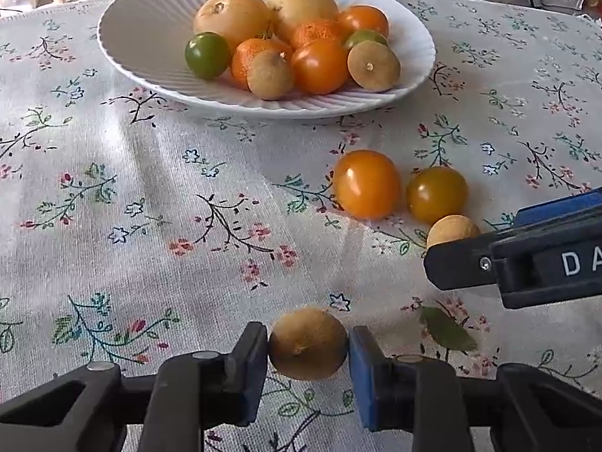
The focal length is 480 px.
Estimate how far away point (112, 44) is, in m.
0.237
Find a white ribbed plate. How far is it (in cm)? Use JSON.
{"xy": [146, 28], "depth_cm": 27.2}
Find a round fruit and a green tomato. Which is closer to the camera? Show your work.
Round fruit: at (308, 338), depth: about 13.9 cm
Green tomato: at (208, 54), depth: about 24.8 cm
Depths: 13.9 < 24.8
Answer: round fruit
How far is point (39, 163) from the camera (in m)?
0.214
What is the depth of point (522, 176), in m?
0.254
